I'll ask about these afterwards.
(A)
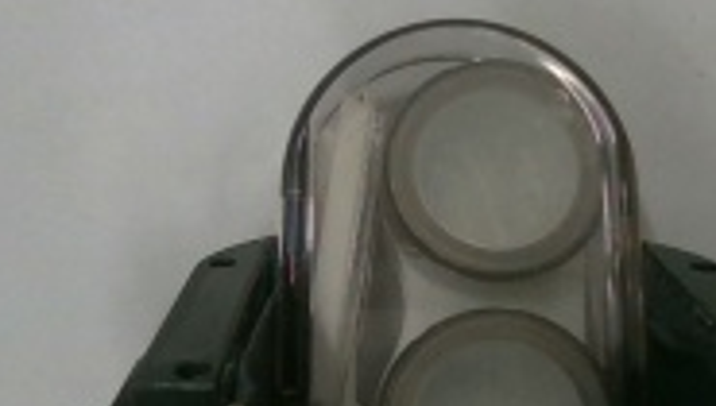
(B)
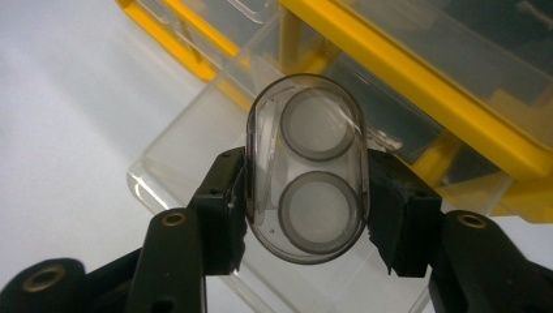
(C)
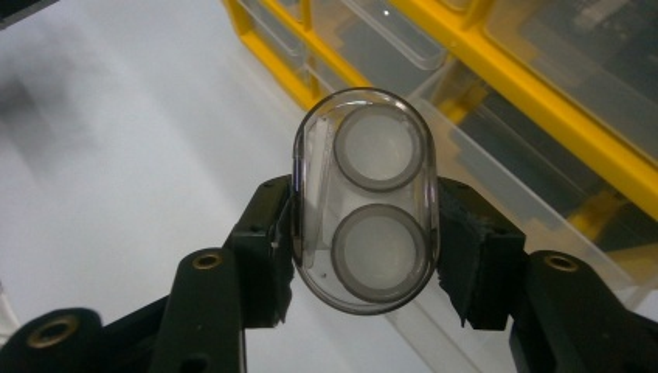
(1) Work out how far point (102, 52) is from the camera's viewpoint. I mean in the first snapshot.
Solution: 12 centimetres
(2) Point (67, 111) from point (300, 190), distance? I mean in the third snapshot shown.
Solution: 43 centimetres
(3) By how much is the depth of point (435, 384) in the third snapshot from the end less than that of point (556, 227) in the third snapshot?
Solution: 6 centimetres
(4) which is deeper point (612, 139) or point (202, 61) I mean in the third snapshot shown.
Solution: Point (202, 61)
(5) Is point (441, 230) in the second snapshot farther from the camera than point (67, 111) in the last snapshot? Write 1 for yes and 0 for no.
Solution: 0
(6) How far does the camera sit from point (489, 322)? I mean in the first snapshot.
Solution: 8 centimetres
